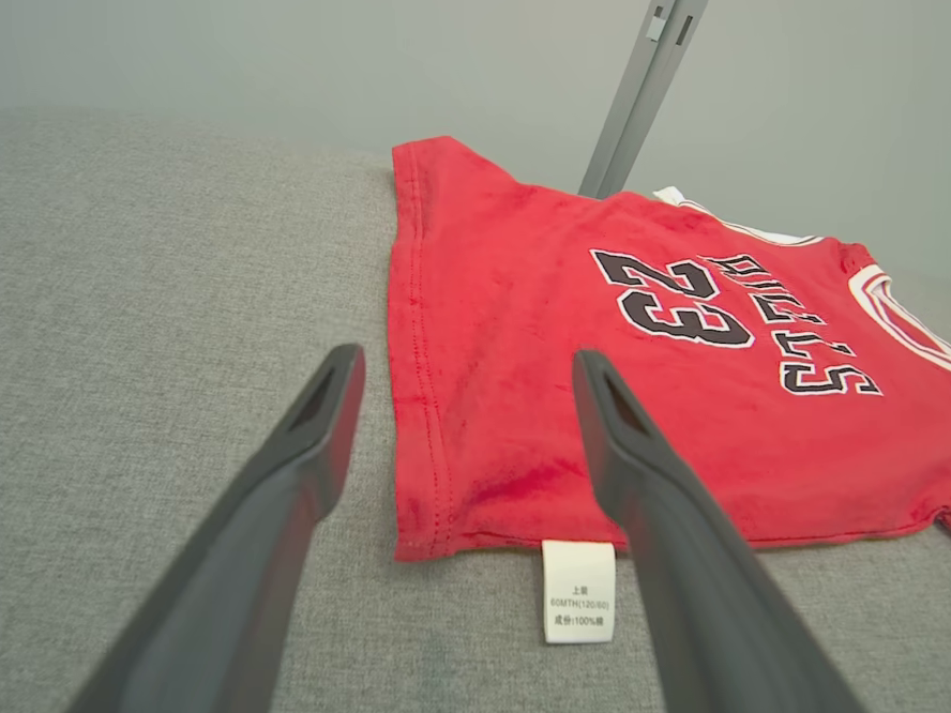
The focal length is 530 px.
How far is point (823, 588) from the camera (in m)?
0.195
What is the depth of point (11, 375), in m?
0.186
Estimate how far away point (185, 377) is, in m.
0.202
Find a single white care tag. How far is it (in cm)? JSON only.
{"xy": [578, 589], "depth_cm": 16.9}
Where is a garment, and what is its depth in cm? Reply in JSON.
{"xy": [506, 333], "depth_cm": 24.6}
